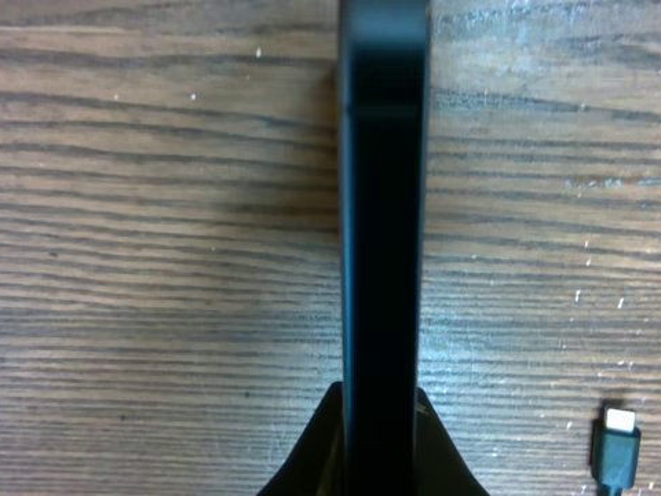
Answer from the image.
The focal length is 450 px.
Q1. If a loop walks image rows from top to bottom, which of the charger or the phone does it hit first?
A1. the phone

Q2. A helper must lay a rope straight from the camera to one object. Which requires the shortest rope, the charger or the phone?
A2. the phone

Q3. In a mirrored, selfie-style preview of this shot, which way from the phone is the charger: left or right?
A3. left

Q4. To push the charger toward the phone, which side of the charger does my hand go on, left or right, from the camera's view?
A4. right

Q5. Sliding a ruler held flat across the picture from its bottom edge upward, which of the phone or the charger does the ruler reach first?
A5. the charger

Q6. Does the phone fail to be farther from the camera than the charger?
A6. yes

